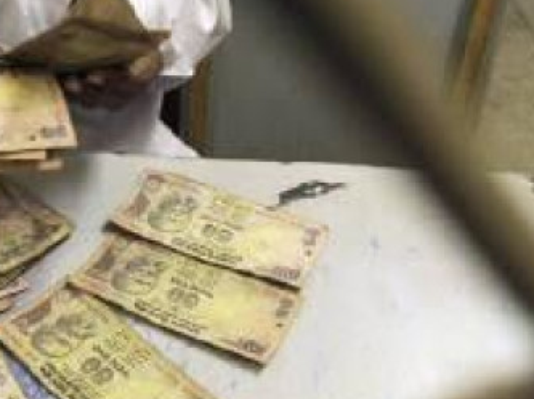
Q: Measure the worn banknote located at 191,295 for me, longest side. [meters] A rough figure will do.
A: Approximately 0.16 meters
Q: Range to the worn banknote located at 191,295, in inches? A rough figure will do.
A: Approximately 52 inches
